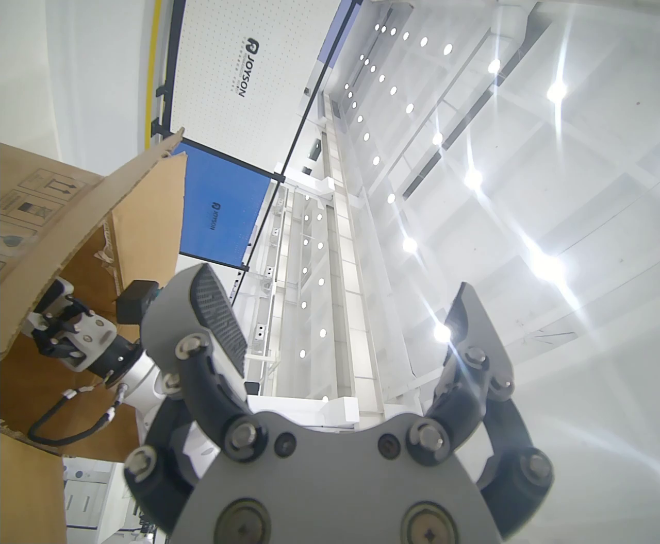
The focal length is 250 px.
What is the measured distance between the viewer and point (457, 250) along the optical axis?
451.5cm

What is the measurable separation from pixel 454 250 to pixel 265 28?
419.8cm

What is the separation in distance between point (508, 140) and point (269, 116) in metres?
3.96

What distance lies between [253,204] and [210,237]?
734 millimetres

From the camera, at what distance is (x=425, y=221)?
5.18 m

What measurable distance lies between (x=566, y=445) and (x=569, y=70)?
4.89m

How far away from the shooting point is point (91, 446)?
1.067 feet

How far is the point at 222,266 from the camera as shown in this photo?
327.9 cm

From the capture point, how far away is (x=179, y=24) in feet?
5.12

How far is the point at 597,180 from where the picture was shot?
2827 millimetres

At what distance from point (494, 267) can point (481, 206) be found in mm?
1117

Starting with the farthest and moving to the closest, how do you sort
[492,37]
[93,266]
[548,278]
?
[492,37], [548,278], [93,266]

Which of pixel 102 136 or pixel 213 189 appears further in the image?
pixel 213 189

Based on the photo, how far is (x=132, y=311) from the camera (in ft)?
0.95

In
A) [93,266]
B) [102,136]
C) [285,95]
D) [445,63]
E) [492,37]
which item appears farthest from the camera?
[445,63]

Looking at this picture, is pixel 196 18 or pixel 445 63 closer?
pixel 196 18

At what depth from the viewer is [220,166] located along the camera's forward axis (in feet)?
7.50

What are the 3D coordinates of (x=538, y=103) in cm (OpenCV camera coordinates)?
(299.9, -251.6, 341.9)

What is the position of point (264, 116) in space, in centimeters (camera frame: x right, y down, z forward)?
(-62.4, -133.8, 207.2)

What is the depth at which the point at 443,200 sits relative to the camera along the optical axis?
4.88 meters

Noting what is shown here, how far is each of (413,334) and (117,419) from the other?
16.334 ft

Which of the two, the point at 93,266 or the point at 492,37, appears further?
the point at 492,37

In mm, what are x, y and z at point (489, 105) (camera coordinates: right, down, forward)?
(2742, -3006, 4250)
